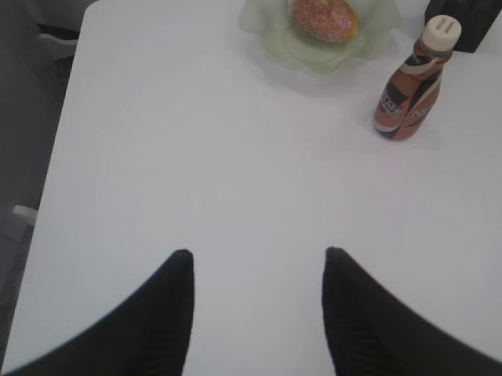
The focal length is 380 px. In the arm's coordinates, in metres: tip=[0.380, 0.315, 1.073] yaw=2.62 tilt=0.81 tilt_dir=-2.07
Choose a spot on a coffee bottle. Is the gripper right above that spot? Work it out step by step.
Coffee bottle: at (410, 94)
Spot straight below the gripper: (261, 336)
Offset right in the image ≈ 0.162 m
Offset up in the image ≈ 0.238 m
Image right, in the arm's axes = (cos(yaw), sin(yaw)) = (cos(2.62), sin(2.62)) = (-0.867, 0.498)
Image up, in the arm's axes = (-sin(yaw), cos(yaw)) = (-0.498, -0.867)
Move = offset right × image right + offset up × image up = 0.162 × (-0.867, 0.498) + 0.238 × (-0.498, -0.867) = (-0.259, -0.126) m
Goal = tip + move = (0.380, 0.315) + (-0.259, -0.126) = (0.121, 0.189) m
Distance to move = √((-0.259)² + (-0.126)²) = 0.288 m
Lined up (within 0.02 m)? 0.288 ≥ 0.02, so no
